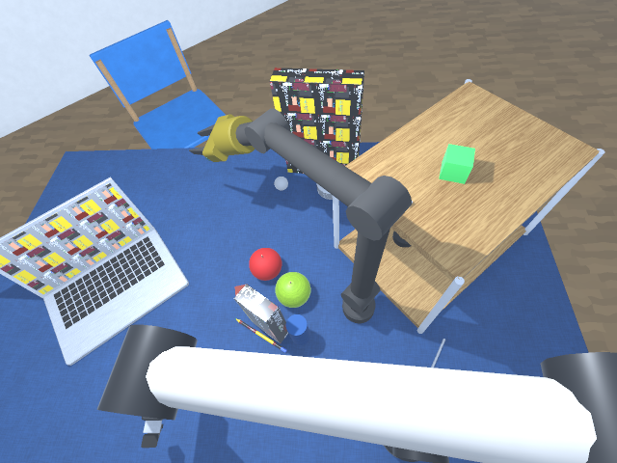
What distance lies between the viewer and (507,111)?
2.186 feet

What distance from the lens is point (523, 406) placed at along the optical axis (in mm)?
230

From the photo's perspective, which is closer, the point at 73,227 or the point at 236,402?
the point at 236,402

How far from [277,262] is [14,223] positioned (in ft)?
7.64

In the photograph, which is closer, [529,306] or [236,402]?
[236,402]

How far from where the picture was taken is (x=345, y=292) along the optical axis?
2.205 feet

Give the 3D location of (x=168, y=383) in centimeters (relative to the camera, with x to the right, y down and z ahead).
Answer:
(-14.3, 15.5, 34.3)

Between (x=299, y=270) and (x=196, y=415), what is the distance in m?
0.38

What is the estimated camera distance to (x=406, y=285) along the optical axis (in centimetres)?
78.0

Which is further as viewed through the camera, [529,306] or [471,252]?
[529,306]

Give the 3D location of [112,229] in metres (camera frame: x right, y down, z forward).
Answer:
(-0.500, -0.006, 0.855)

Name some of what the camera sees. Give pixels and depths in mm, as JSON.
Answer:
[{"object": "cube", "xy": [457, 163], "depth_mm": 554}, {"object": "laptop", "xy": [92, 266], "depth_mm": 881}, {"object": "box", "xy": [321, 108], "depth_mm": 787}, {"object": "cylinder", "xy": [298, 329], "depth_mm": 678}]

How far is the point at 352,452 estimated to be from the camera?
25.12 inches

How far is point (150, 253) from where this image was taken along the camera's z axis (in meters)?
0.89

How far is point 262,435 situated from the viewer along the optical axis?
0.67 meters

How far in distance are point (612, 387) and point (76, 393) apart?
0.91 meters

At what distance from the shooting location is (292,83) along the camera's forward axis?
2.435 feet

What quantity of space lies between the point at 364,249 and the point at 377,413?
25.1 cm
